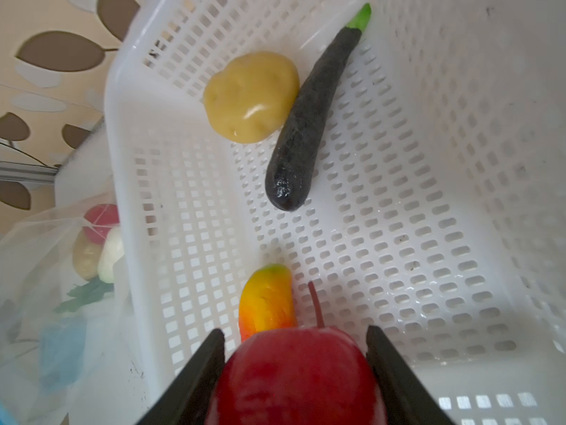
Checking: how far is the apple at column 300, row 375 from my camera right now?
Roughly 6.7 centimetres

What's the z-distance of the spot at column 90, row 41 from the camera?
Roughly 37.9 centimetres

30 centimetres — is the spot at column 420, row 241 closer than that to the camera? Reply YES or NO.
YES

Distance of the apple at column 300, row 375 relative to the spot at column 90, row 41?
Roughly 52.3 centimetres

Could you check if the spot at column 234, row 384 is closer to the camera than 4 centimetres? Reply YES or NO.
NO

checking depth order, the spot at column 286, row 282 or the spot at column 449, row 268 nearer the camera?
The spot at column 449, row 268

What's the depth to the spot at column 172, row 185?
Roughly 23.2 centimetres

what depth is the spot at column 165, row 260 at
Roughly 20.7 centimetres

